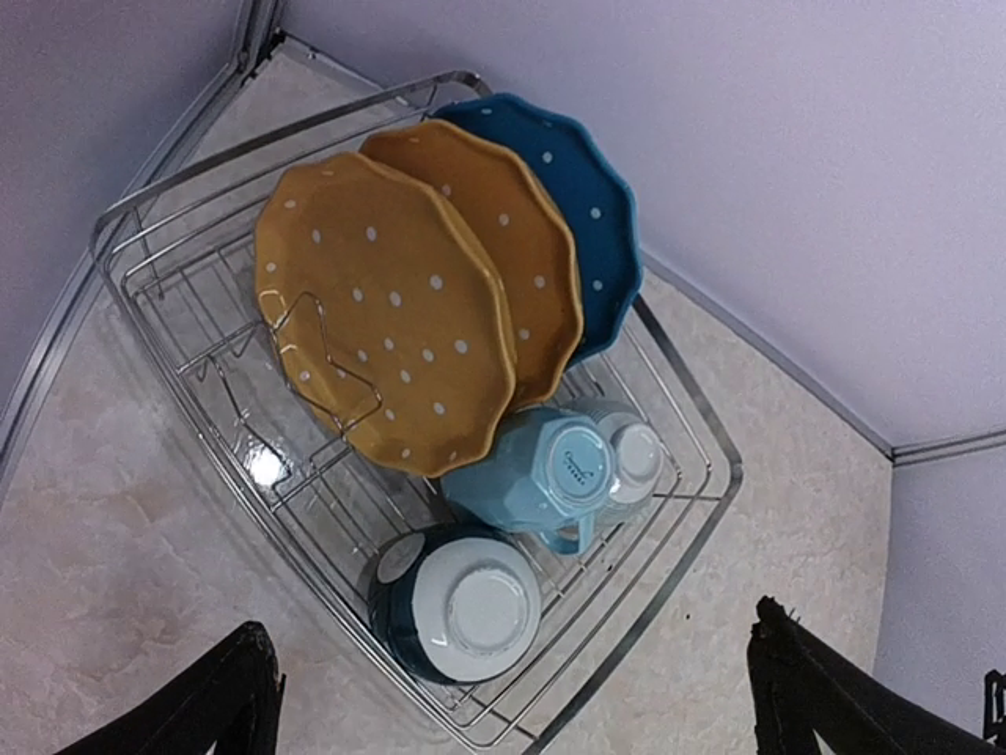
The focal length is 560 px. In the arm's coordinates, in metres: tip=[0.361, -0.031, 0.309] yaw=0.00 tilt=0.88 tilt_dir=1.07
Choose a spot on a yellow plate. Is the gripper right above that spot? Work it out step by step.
Yellow plate: at (379, 290)
Where the gripper would land: (288, 567)
Offset right in the image ≈ 0.023 m
Offset up in the image ≈ 0.152 m
Image right, in the arm's axes = (cos(yaw), sin(yaw)) = (cos(0.00), sin(0.00)) = (1.000, 0.000)
Image up, in the arm's axes = (-sin(yaw), cos(yaw)) = (0.000, 1.000)
Move = offset right × image right + offset up × image up = 0.023 × (1.000, 0.000) + 0.152 × (0.000, 1.000) = (0.023, 0.152) m
Goal = tip + move = (0.361, -0.031) + (0.023, 0.152) = (0.384, 0.121) m
Length of the move = √(0.023² + 0.152²) = 0.154 m
Lined up (within 0.02 m)? 0.154 ≥ 0.02, so no
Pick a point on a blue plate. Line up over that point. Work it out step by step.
Blue plate: at (557, 148)
Where the gripper would land: (288, 567)
Offset right in the image ≈ 0.108 m
Offset up in the image ≈ 0.242 m
Image right, in the arm's axes = (cos(yaw), sin(yaw)) = (cos(0.00), sin(0.00)) = (1.000, 0.000)
Image up, in the arm's axes = (-sin(yaw), cos(yaw)) = (0.000, 1.000)
Move = offset right × image right + offset up × image up = 0.108 × (1.000, 0.000) + 0.242 × (0.000, 1.000) = (0.108, 0.242) m
Goal = tip + move = (0.361, -0.031) + (0.108, 0.242) = (0.469, 0.211) m
Length of the move = √(0.108² + 0.242²) = 0.265 m
Lined up already (within 0.02 m)? 0.265 ≥ 0.02, so no
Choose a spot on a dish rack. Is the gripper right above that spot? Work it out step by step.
Dish rack: at (173, 250)
Where the gripper would land: (288, 567)
Offset right in the image ≈ -0.108 m
Offset up in the image ≈ 0.217 m
Image right, in the arm's axes = (cos(yaw), sin(yaw)) = (cos(0.00), sin(0.00)) = (1.000, 0.000)
Image up, in the arm's axes = (-sin(yaw), cos(yaw)) = (0.000, 1.000)
Move = offset right × image right + offset up × image up = -0.108 × (1.000, 0.000) + 0.217 × (0.000, 1.000) = (-0.108, 0.217) m
Goal = tip + move = (0.361, -0.031) + (-0.108, 0.217) = (0.253, 0.186) m
Length of the move = √((-0.108)² + 0.217²) = 0.242 m
Lined up (within 0.02 m)? 0.242 ≥ 0.02, so no
